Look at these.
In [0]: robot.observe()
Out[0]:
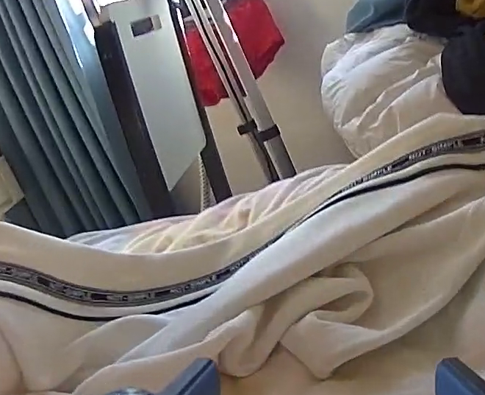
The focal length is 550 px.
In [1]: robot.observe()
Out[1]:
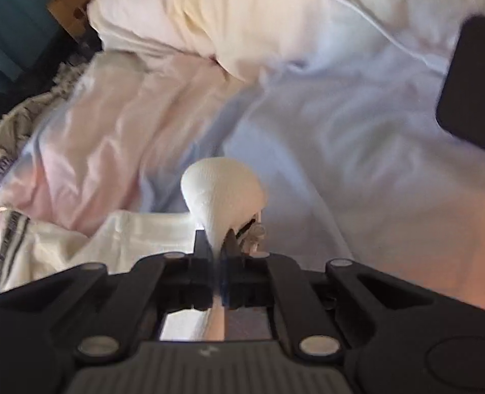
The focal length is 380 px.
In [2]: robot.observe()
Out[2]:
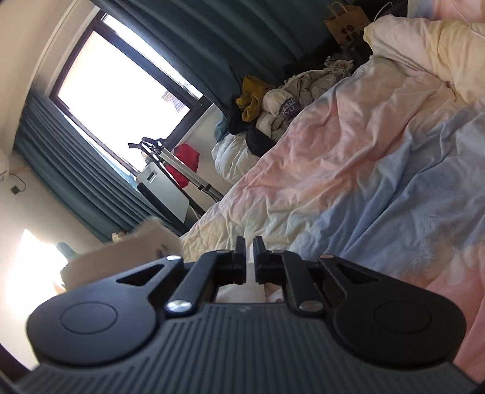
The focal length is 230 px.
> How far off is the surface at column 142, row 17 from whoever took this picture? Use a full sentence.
The z-distance from the camera to the surface at column 142, row 17 is 1142 millimeters.
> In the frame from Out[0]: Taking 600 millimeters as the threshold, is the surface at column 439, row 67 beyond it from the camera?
yes
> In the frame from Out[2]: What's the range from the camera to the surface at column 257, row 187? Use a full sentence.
The estimated depth of the surface at column 257, row 187 from the camera is 582 millimeters.
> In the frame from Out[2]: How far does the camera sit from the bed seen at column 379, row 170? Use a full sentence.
The distance from the camera to the bed seen at column 379, row 170 is 318 millimeters.
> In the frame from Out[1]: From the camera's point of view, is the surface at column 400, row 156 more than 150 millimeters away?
yes
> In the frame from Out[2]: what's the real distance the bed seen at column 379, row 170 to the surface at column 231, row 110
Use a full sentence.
The straight-line distance between the bed seen at column 379, row 170 and the surface at column 231, row 110 is 1183 millimeters.
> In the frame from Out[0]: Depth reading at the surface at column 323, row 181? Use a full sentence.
The distance between the lens and the surface at column 323, row 181 is 503 millimeters.
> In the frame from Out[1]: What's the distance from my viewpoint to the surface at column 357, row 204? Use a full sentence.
From where the picture was taken, the surface at column 357, row 204 is about 220 millimeters away.
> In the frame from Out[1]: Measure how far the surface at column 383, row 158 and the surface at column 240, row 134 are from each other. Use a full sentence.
The straight-line distance between the surface at column 383, row 158 and the surface at column 240, row 134 is 127 millimeters.
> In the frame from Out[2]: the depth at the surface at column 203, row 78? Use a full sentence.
The surface at column 203, row 78 sits 1366 millimeters from the camera.
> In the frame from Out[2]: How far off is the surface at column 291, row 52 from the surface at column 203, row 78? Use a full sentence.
The actual distance between the surface at column 203, row 78 and the surface at column 291, row 52 is close to 653 millimeters.
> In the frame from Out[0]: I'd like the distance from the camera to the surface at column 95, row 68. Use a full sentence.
The distance between the lens and the surface at column 95, row 68 is 1632 millimeters.
